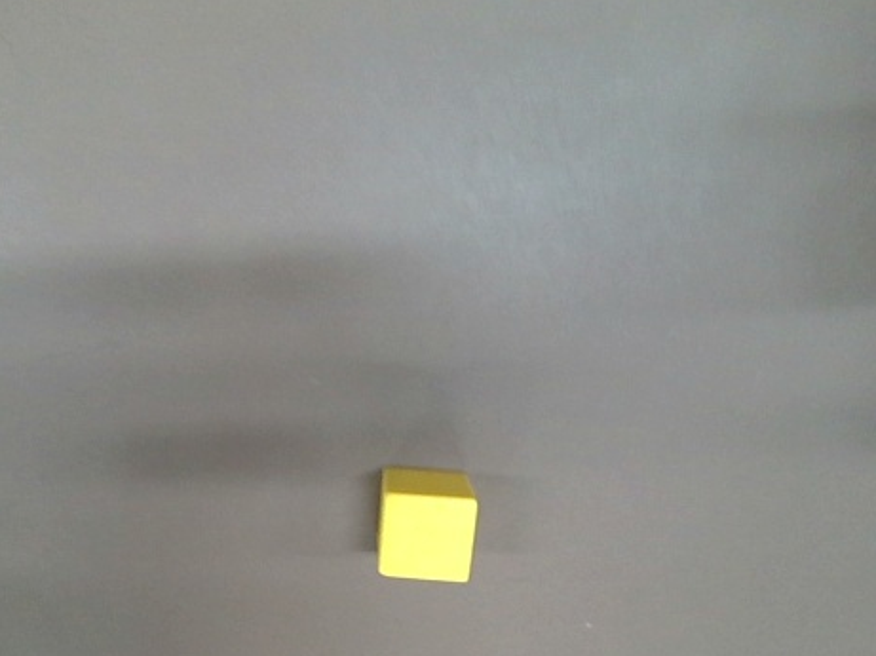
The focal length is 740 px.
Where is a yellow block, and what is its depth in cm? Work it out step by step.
Pixel: (428, 523)
Edge pixels: (423, 579), (430, 469)
Size in the image = √((430 - 423)² + (579 - 469)²) = 110 px
Physical size ≈ 6.4 cm
Distance = focal length · physical size / size in the image = 740 · 6.4 / 110 = 43.1 cm
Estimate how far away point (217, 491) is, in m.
0.46
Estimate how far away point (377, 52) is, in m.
0.39
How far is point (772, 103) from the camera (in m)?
0.38
